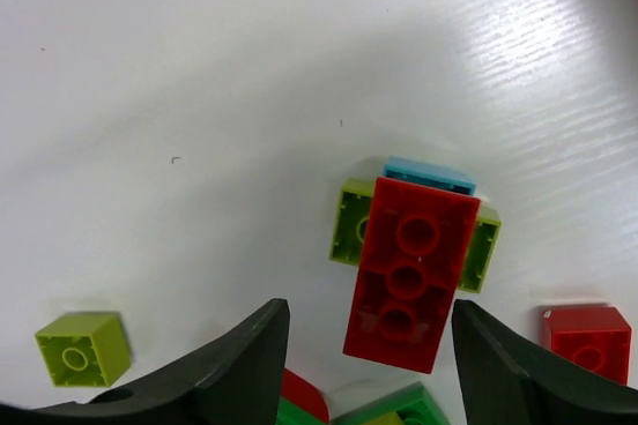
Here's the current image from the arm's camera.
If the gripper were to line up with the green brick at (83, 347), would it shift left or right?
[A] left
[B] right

[A] left

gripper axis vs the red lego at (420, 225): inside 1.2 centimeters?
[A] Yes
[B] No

[B] No

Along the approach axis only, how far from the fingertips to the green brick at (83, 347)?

28 millimeters

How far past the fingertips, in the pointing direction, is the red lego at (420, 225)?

16 millimeters

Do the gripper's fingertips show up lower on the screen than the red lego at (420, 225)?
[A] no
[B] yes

[B] yes

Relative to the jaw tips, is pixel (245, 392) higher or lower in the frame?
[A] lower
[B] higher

[A] lower

